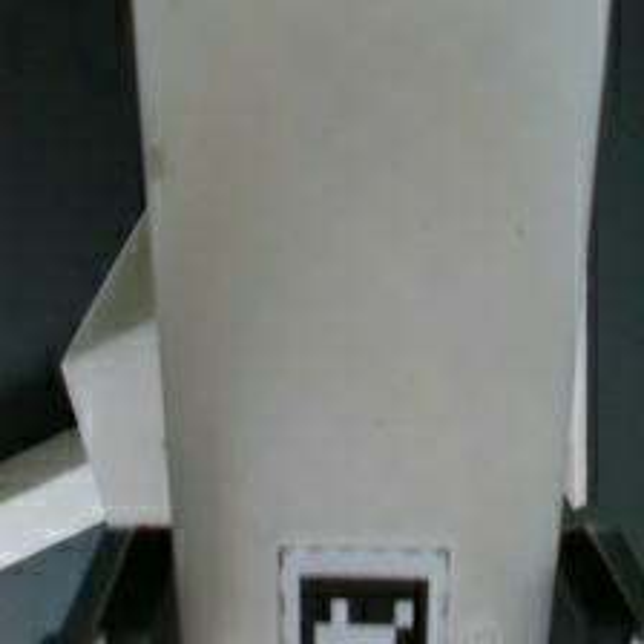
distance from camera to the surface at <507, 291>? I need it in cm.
6.1 cm
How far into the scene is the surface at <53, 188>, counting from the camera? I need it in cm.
22.4 cm
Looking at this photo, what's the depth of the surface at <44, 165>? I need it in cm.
22.1 cm
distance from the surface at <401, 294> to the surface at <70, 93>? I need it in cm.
21.0 cm
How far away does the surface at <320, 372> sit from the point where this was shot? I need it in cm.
6.3 cm
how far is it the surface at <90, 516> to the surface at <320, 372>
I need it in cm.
23.3 cm
